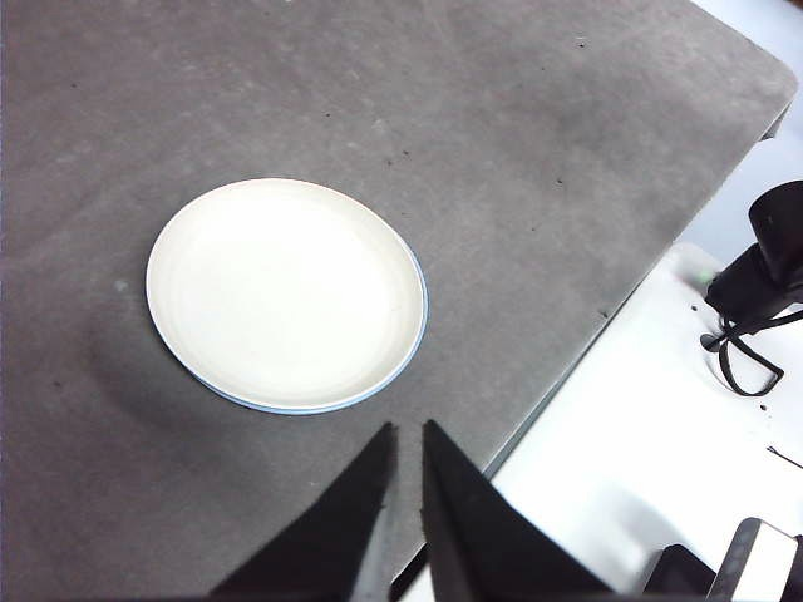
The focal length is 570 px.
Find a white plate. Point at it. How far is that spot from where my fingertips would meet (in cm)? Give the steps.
Where the fingertips would meet: at (415, 438), depth ≈ 12.3 cm
White plate: at (289, 295), depth ≈ 45.4 cm
Ahead = object depth - fingertip depth = 45.4 - 12.3 = 33.1 cm
Right of the fingertips ≈ -9.8 cm
Down from the fingertips ≈ -3.5 cm
Total distance = √(ahead² + right² + down²) = √(33.1² + (-9.8)² + (-3.5)²) = 34.7 cm
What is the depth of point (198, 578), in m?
0.34
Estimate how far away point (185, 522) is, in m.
0.36
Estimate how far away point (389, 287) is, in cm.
47.1
